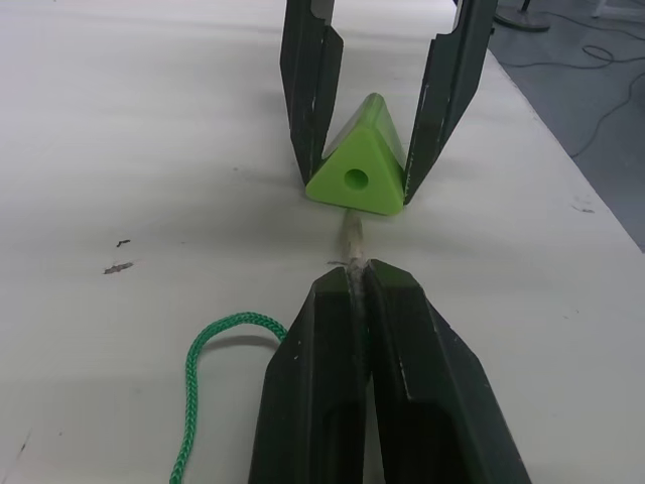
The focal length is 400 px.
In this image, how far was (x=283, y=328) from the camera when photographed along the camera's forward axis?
10.0 centimetres

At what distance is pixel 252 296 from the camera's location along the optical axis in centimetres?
10.7

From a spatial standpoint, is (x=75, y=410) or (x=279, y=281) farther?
(x=279, y=281)

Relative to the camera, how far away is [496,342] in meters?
0.104

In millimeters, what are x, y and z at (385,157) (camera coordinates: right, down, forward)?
(19, -25, 120)

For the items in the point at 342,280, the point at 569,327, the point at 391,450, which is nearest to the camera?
the point at 391,450

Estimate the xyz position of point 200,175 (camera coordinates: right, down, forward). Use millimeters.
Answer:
(-44, -23, 142)

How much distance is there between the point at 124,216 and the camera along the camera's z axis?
126 mm

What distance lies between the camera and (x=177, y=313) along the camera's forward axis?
4.04 inches

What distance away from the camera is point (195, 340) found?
0.098m

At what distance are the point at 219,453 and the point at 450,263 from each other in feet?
0.268

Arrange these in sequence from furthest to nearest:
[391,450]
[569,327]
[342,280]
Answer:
1. [569,327]
2. [342,280]
3. [391,450]

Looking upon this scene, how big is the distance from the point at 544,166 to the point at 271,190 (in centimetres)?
11.4

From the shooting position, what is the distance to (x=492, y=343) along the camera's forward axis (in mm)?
104

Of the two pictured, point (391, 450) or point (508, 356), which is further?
point (508, 356)

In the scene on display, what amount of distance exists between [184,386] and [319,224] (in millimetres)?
63

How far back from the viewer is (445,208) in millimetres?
139

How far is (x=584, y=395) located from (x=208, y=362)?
0.301ft

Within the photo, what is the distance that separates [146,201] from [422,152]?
91 mm

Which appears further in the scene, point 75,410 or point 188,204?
point 188,204

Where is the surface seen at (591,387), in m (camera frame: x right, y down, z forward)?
(0.067, 0.037, 0.098)

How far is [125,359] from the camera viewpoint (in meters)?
0.094

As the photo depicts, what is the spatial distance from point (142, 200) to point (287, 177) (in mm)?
50
